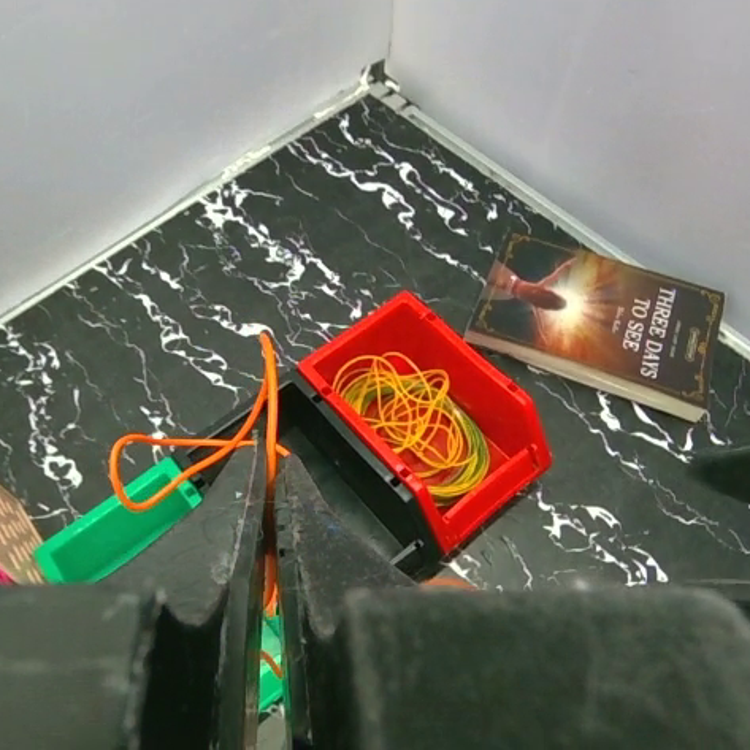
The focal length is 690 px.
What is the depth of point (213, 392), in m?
0.64
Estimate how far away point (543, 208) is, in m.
0.72
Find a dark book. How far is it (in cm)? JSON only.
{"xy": [616, 325], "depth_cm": 62.7}
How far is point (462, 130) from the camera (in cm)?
80.2
